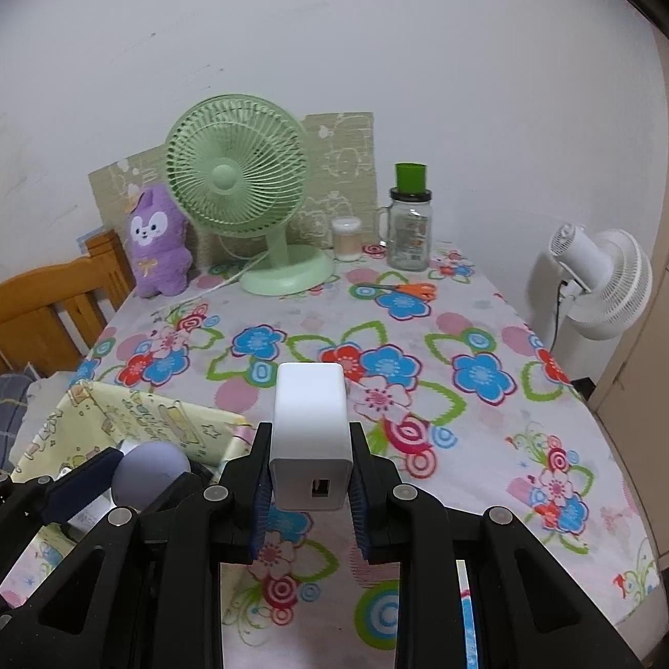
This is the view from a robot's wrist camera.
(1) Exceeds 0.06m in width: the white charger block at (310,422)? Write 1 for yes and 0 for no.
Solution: 0
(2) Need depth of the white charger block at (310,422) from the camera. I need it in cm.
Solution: 10.1cm
